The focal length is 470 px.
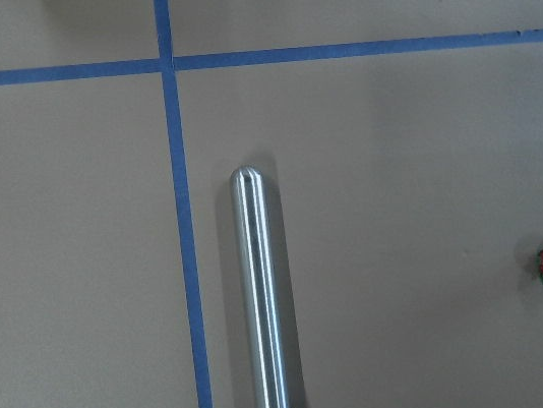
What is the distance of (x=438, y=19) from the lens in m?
0.352

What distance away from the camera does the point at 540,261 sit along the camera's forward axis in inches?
14.14

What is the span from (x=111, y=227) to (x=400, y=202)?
0.685 feet

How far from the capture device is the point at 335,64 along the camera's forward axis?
0.345 metres

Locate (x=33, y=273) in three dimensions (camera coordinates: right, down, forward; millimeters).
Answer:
(-164, 48, 326)

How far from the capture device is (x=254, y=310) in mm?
329

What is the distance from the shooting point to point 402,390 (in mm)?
352

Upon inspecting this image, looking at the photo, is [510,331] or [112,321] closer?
[112,321]

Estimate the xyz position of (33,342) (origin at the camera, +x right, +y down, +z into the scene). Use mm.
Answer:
(-165, 96, 326)

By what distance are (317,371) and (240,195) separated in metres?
0.141

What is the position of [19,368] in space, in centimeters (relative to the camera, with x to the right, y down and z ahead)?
(-17.4, 11.4, 32.6)

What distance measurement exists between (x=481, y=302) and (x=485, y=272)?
23mm

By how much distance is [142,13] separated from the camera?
332 mm

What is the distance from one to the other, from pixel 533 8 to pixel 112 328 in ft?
1.282

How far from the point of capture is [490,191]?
356 millimetres

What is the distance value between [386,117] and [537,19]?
0.461ft

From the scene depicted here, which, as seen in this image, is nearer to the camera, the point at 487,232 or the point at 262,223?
the point at 262,223

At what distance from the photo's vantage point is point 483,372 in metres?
0.357

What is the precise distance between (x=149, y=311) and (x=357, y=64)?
23.2cm

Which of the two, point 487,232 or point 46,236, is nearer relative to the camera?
point 46,236

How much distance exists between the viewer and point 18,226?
1.065 feet
